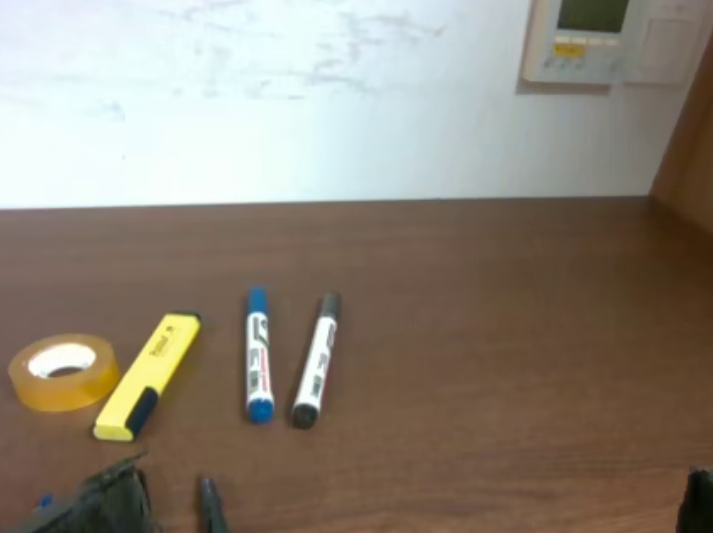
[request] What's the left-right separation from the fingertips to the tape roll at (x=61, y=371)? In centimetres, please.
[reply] Left: 22.8 centimetres.
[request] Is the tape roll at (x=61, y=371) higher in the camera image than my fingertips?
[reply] Yes.
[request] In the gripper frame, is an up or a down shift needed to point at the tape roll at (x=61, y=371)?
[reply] Down.
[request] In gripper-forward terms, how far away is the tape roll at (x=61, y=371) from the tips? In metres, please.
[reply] 0.221 metres.
